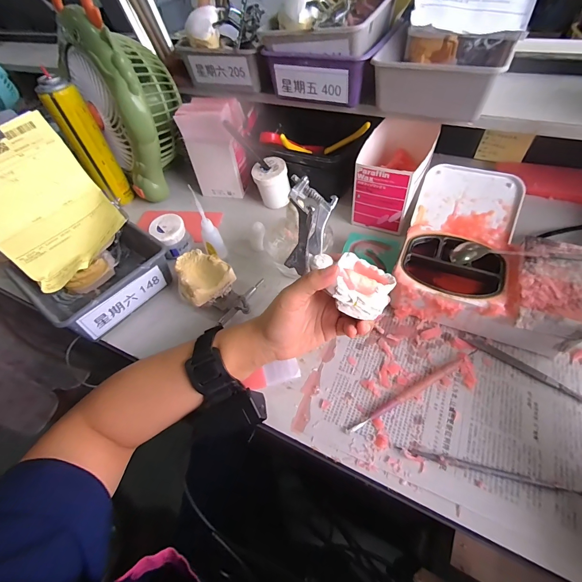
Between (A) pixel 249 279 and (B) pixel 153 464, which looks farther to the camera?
(B) pixel 153 464

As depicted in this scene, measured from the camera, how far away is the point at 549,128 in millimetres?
396

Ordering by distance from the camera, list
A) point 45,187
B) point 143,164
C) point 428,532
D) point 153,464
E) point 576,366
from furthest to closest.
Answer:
point 153,464, point 143,164, point 45,187, point 428,532, point 576,366

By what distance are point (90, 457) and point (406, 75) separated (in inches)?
22.21

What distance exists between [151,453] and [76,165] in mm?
733

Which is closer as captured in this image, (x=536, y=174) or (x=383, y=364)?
(x=383, y=364)

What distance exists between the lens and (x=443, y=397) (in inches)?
13.12

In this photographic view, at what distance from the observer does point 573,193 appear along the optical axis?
1.681 ft

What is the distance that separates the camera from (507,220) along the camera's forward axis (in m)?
0.421

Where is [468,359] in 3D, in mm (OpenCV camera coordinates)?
(197, 76, 352)

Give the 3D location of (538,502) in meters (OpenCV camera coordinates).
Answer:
(0.215, 0.183, 0.274)

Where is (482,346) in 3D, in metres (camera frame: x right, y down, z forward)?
(0.220, 0.064, 0.363)

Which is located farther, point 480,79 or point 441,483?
point 480,79

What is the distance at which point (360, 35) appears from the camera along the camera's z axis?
0.398 meters

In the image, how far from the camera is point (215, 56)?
0.511 metres

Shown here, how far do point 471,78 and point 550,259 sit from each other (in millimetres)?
228

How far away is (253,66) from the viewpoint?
49.4cm

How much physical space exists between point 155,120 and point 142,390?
0.430 metres

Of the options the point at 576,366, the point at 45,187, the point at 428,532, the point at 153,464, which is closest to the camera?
the point at 576,366

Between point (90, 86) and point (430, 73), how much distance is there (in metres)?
0.558

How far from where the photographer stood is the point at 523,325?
1.057ft

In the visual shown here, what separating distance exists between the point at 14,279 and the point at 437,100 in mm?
614

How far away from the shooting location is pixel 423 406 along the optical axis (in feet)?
1.085
